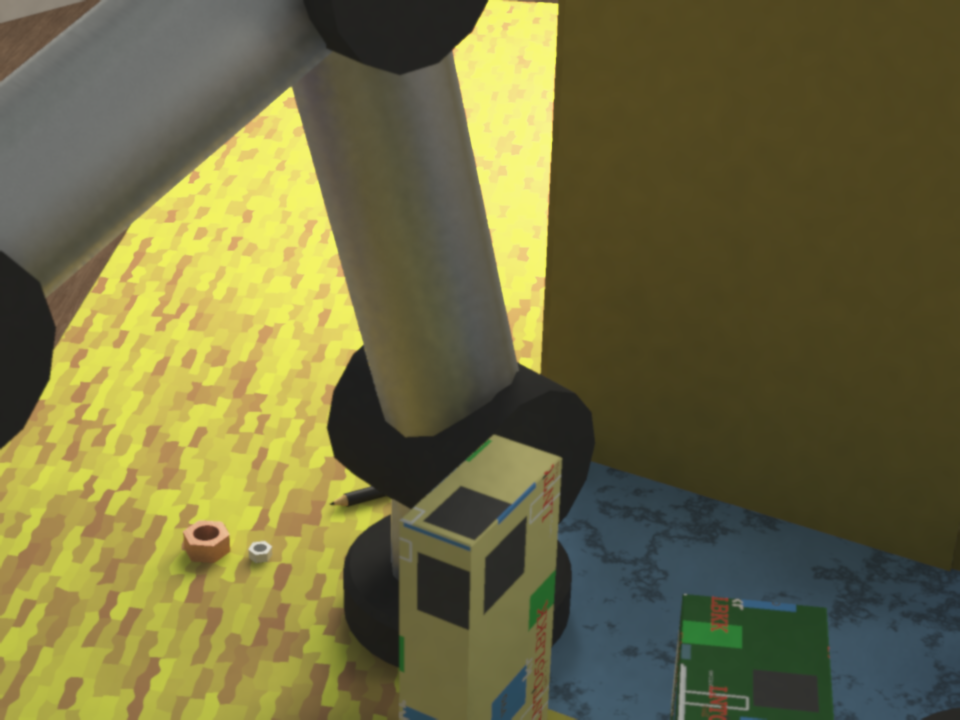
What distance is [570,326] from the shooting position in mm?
1181

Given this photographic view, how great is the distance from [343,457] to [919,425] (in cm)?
35.3

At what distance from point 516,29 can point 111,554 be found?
39.42 inches

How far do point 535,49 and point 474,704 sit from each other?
45.07 inches

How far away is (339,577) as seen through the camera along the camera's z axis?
43.55 inches

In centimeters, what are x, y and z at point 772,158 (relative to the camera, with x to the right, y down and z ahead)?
(17.3, -11.9, 105.7)

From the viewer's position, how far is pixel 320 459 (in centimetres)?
121.9

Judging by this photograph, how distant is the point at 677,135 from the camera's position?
1.080 metres

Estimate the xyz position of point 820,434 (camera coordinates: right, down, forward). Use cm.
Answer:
(21.5, 4.7, 112.6)

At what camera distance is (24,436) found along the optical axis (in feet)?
4.050

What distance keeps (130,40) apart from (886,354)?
1.749ft

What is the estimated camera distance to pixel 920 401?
108.2 cm

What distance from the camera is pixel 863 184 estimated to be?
3.400 feet

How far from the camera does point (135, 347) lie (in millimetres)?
1343

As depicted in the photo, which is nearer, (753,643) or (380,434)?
(753,643)

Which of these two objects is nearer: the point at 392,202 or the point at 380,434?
the point at 392,202

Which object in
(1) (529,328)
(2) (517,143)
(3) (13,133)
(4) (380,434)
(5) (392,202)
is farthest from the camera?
(2) (517,143)

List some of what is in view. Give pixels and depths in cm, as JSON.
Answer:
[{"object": "nut", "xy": [260, 552], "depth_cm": 111.5}]
